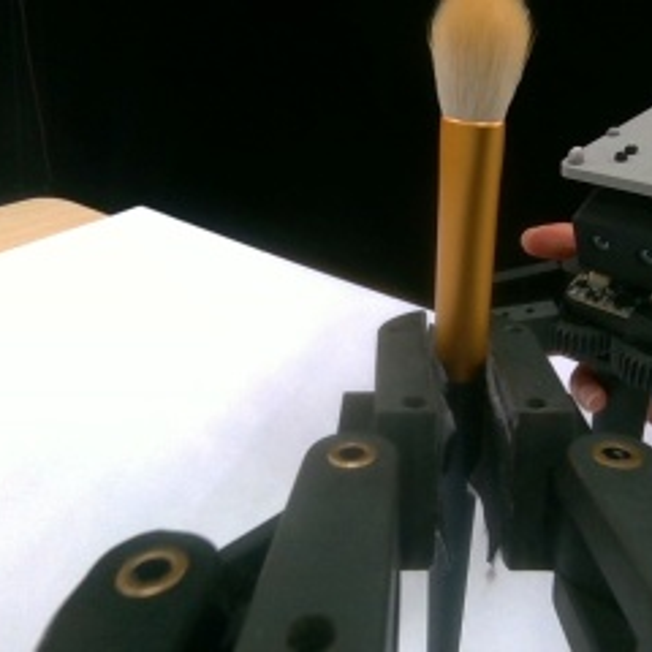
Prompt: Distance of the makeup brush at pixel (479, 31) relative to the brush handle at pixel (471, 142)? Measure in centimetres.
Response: Just about 1.4 centimetres.

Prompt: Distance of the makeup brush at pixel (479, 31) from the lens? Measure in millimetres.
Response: Around 74 millimetres.

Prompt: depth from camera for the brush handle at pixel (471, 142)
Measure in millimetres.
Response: I'd say 80 millimetres.

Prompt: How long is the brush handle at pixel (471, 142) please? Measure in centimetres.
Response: Somewhere around 4.0 centimetres.

